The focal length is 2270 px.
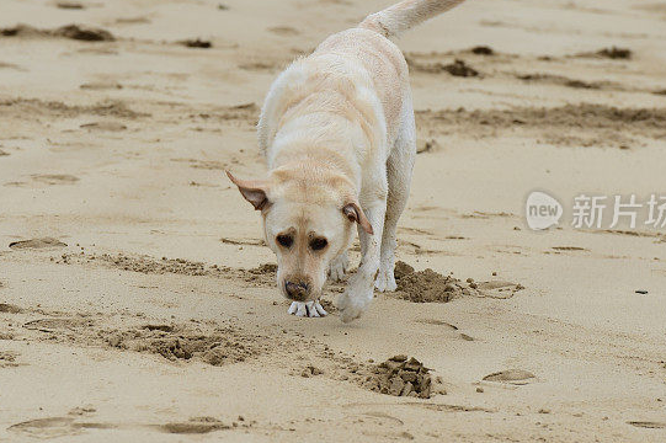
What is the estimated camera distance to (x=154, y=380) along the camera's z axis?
27.8 feet

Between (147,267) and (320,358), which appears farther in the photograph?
(147,267)

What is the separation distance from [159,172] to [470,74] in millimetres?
5030

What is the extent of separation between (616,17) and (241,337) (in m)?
13.1

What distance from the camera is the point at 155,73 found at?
55.6 feet

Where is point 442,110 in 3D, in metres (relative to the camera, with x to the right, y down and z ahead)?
(0.79, -0.80, 16.41)

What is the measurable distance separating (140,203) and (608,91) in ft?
20.2

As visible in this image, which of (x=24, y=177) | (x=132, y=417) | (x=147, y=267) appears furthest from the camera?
(x=24, y=177)

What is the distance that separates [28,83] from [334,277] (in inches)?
211

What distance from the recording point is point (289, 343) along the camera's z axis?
31.4ft

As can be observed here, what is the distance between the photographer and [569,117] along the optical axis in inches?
647

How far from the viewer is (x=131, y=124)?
14944 millimetres

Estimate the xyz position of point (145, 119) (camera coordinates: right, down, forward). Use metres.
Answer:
(-1.25, -0.68, 15.18)

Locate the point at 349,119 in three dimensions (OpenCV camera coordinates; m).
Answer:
(0.07, -0.46, 10.41)

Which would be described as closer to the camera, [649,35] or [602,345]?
[602,345]

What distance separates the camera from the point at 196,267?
36.5 feet

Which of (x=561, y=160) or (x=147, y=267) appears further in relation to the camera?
(x=561, y=160)

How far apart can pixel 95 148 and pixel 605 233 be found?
3.22 m

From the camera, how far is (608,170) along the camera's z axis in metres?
14.8

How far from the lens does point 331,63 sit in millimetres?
11099

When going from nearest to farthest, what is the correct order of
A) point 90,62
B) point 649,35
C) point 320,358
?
point 320,358 → point 90,62 → point 649,35

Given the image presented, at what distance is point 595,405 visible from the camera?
8.81 metres

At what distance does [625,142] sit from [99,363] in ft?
25.2
